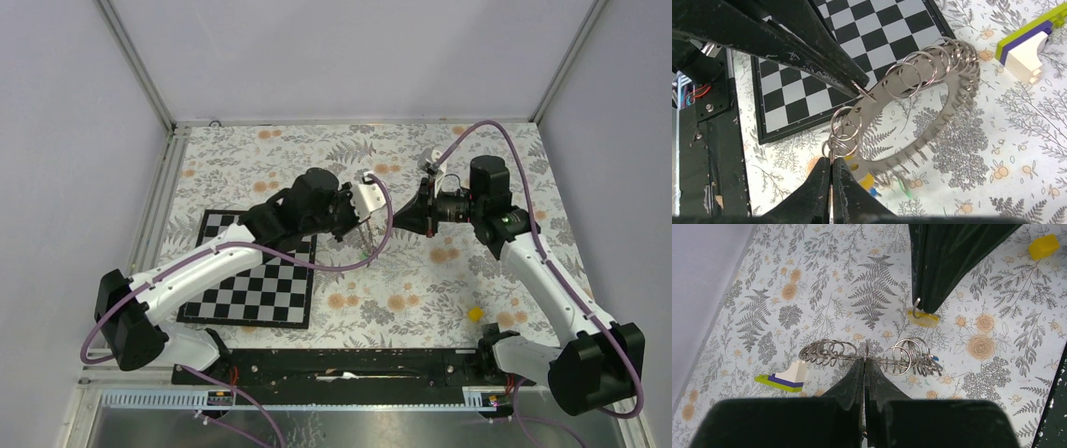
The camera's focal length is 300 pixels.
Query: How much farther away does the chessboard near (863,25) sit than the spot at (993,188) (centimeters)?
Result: 13.6 cm.
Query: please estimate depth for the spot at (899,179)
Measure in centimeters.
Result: 38.4 cm.
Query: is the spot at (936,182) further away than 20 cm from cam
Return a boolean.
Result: True
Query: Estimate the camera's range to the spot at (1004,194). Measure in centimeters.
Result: 35.2 cm.
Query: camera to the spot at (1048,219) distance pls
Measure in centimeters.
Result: 33.1 cm.
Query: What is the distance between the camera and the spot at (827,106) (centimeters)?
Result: 43.6 cm.
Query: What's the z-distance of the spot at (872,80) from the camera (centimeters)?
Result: 44.0 cm.
